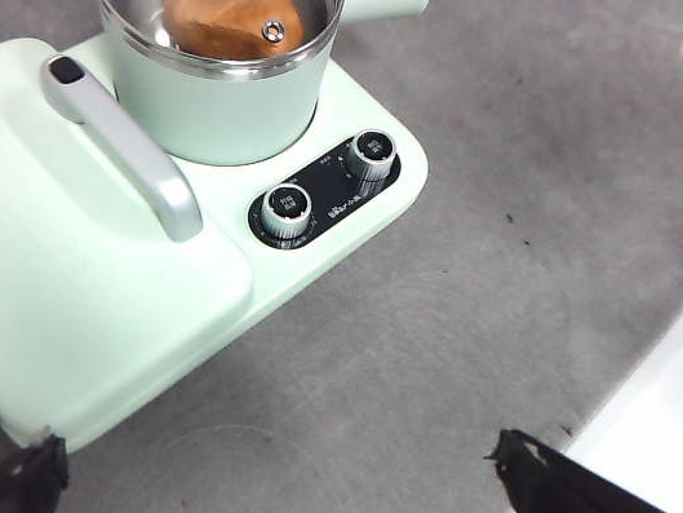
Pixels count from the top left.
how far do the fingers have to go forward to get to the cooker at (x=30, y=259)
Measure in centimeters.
22.4cm
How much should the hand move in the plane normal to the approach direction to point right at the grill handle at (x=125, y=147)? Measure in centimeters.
9.1cm to the left, 4.0cm up
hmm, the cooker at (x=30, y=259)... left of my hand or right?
left
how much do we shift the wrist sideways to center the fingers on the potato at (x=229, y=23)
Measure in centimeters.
3.5cm to the left
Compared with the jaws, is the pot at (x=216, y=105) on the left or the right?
left
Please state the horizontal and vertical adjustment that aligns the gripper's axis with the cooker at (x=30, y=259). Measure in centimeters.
14.7cm to the left, 2.0cm down
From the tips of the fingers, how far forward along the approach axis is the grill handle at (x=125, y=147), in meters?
0.242m
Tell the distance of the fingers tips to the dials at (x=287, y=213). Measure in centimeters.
28.8cm
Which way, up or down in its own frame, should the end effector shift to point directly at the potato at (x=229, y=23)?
up
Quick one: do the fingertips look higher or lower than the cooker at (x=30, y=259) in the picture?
lower
